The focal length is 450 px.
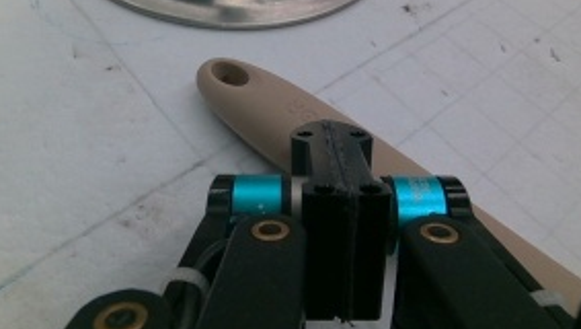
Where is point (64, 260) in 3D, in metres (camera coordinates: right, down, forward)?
(-0.055, 0.023, 0.109)

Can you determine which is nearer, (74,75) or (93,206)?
(93,206)

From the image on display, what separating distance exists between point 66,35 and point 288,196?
0.376 feet

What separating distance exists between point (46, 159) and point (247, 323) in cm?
9.8

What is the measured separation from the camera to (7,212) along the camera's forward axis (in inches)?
4.46

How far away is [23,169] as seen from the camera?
4.73 inches

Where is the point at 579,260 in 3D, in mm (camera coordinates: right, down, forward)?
(81, 26, 127)

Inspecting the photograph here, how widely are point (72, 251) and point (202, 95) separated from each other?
0.06 metres

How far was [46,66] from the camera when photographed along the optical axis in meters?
0.14

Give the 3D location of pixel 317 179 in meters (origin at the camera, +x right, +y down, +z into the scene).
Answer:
(0.004, 0.002, 0.076)

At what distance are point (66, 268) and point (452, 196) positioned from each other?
90 mm

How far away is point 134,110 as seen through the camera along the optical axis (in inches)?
5.31

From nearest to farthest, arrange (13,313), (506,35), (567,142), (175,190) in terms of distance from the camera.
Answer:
(13,313)
(175,190)
(567,142)
(506,35)

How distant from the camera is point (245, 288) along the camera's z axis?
0.06 m

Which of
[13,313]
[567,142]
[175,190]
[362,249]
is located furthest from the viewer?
[567,142]

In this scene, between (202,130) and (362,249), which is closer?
(362,249)

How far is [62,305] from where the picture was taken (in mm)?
104

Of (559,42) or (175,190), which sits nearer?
(175,190)

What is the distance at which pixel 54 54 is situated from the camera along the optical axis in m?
0.14

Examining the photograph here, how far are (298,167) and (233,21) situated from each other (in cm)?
8.7

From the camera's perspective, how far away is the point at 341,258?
0.244 ft

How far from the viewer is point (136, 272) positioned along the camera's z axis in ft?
0.36

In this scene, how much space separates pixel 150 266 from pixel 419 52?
0.388 ft
